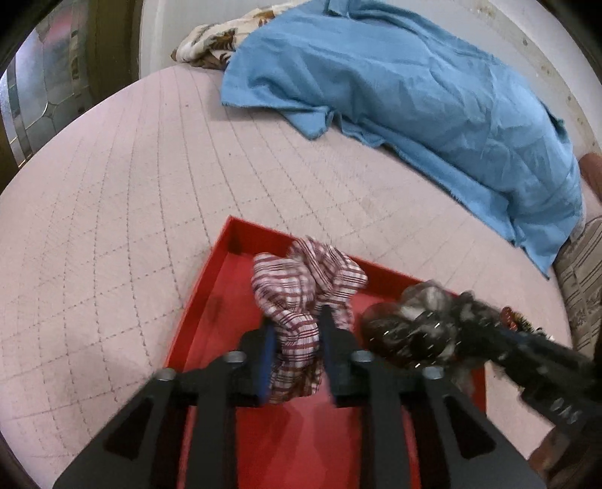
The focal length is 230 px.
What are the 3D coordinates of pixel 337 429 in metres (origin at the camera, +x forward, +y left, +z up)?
(0.116, -0.025, -0.114)

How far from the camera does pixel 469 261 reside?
262 millimetres

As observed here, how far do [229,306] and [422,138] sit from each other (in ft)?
1.36

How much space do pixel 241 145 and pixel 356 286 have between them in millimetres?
224

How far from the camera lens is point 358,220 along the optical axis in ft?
0.77

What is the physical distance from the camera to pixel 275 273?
4.28 inches

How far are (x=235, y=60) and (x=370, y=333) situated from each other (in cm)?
45.2

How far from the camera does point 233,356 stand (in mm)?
74

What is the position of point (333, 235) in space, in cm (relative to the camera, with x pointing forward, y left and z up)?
(21.3, -3.2, 1.5)

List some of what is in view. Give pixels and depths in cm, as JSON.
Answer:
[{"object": "red-and-white plaid scrunchie", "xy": [301, 286], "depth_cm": 10.8}, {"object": "blue blanket", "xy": [414, 94], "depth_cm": 28.8}, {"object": "red tray", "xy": [222, 278], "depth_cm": 15.4}]

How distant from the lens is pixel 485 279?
0.833 feet

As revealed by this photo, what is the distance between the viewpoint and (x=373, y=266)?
159 mm

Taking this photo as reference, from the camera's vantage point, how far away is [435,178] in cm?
35.2

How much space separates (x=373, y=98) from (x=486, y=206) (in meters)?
0.32

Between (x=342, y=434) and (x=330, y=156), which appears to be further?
(x=330, y=156)

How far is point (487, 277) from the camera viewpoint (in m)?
0.26

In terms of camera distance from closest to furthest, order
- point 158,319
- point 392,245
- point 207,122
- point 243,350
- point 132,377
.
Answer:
point 243,350
point 132,377
point 158,319
point 392,245
point 207,122

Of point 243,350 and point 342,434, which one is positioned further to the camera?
point 342,434
